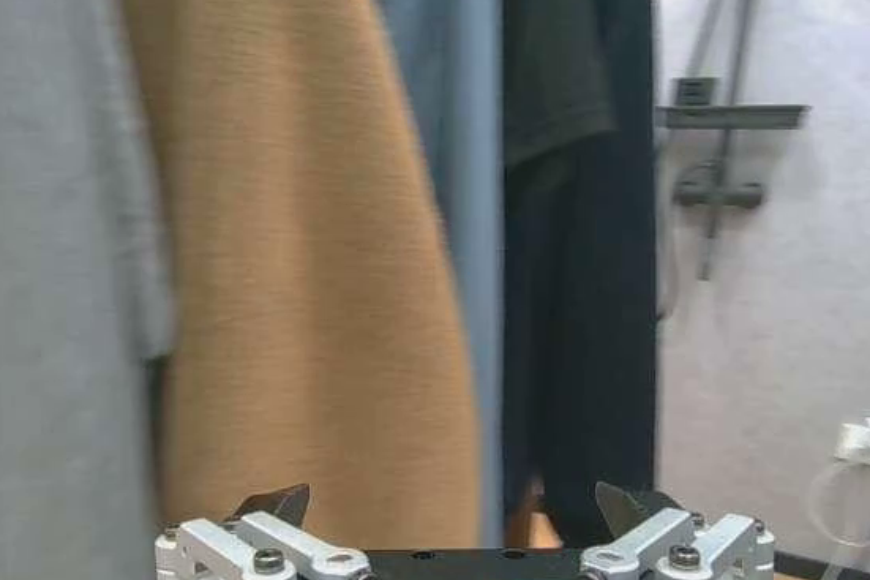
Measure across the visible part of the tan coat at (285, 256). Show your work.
Real size ≈ 10.9 cm
Edge pixels: (177, 265), (442, 244)
Apparent size = √((442 - 177)² + (265 - 244)²) = 266 px
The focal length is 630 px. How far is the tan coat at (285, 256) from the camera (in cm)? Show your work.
Depth = focal length × real size / apparent size = 630 × 10.9 / 266 = 25.8 cm
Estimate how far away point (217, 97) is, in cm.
23.1
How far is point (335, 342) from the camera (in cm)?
27.1
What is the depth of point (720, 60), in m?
1.35
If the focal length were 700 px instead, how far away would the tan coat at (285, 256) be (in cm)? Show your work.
Depth = focal length × real size / apparent size = 700 × 10.9 / 266 = 28.7 cm
